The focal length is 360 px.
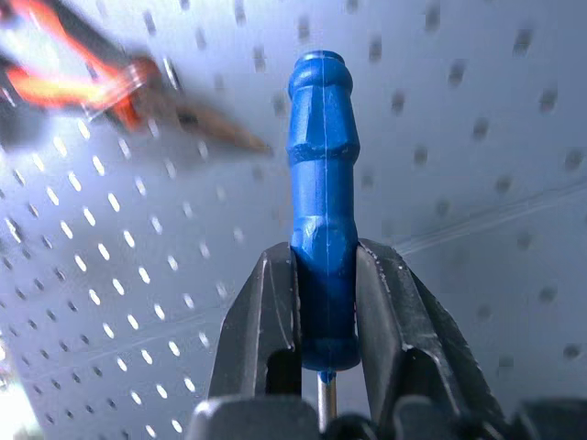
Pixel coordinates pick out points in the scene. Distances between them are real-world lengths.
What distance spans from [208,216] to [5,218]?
5.99 inches

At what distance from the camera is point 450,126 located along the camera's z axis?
15.3cm

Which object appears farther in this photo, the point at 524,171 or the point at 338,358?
the point at 524,171

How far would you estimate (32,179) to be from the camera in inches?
8.59

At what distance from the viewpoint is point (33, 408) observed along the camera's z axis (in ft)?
0.899

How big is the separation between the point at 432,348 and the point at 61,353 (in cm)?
27.6

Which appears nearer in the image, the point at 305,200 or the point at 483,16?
the point at 305,200

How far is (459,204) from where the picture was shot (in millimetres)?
159

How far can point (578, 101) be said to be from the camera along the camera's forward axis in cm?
13.9

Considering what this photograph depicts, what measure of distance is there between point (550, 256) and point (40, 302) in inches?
11.88

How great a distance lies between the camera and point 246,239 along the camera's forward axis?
0.185m

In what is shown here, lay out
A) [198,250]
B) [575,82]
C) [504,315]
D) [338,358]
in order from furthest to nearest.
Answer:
[198,250] → [504,315] → [575,82] → [338,358]

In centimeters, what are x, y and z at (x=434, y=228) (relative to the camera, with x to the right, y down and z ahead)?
(6.4, 0.3, 16.4)

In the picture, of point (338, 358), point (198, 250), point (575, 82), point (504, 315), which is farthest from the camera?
point (198, 250)

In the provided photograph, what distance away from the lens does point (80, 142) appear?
0.658ft

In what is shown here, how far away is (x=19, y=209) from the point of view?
0.232m

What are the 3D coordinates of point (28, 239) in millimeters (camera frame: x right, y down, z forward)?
(-172, 12, 232)

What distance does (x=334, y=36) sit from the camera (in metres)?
0.157

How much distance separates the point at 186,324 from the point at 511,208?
0.176 metres

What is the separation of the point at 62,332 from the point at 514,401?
0.275m

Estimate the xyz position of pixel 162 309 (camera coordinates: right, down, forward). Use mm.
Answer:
(-76, 51, 211)

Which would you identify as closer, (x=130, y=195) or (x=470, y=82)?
(x=470, y=82)

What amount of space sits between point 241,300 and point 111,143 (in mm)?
162
